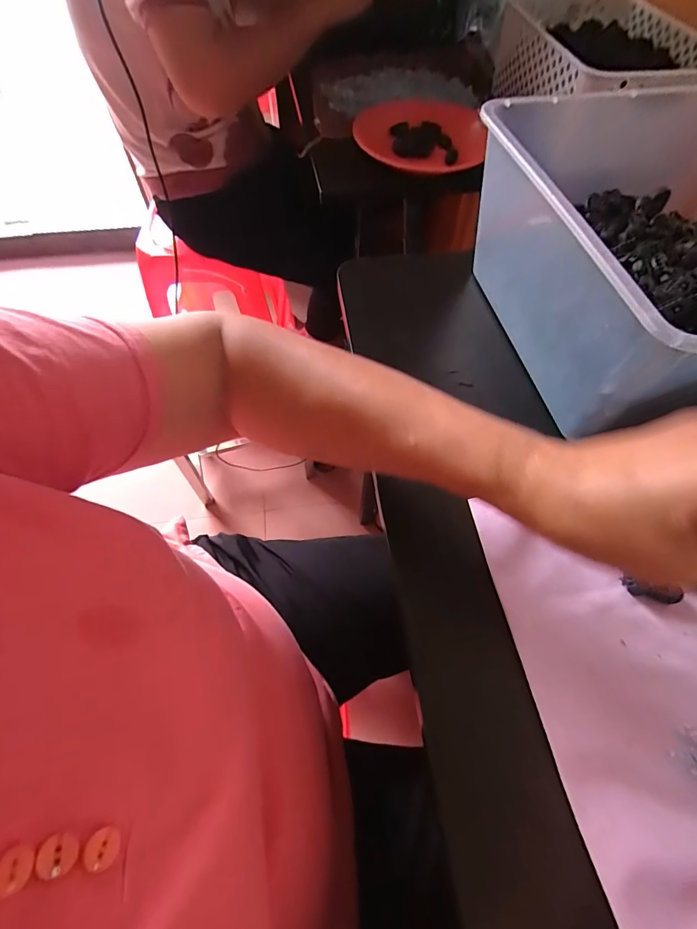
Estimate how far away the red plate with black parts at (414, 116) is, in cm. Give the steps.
Opposite edges: (352, 136), (486, 136)
Physical size ≈ 18.8 cm
Size in pixels = 486 - 352 = 134 px
Focal length ≈ 420 px
Distance from the camera = focal length · physical size / size in pixels = 420 · 18.8 / 134 = 58.9 cm
